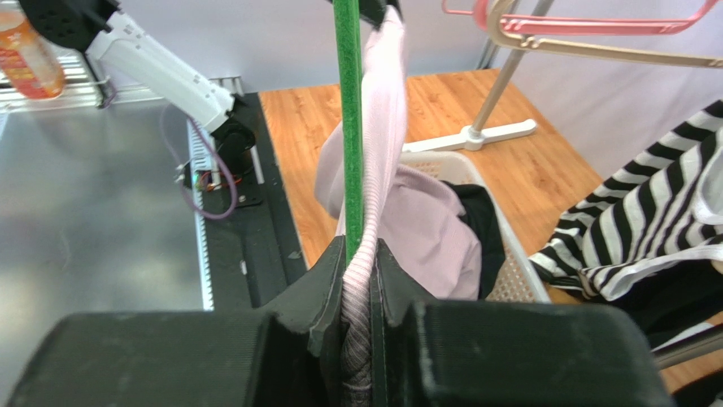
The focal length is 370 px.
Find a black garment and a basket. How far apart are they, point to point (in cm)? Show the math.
Black garment: pixel (674, 298), depth ≈ 35.0 cm
Basket: pixel (448, 165), depth ≈ 67.3 cm
Difference in the image plane ≈ 21.3 cm
Depth difference = 67.3 - 35.0 = 32.3 cm
Distance = √(difference in the image plane² + depth difference²) = √(21.3² + 32.3²) = 38.7 cm
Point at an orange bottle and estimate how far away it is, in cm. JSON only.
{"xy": [31, 66], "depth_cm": 71.1}
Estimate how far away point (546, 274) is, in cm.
62.1
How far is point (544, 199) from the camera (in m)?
0.771
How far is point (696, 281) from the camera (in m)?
0.334
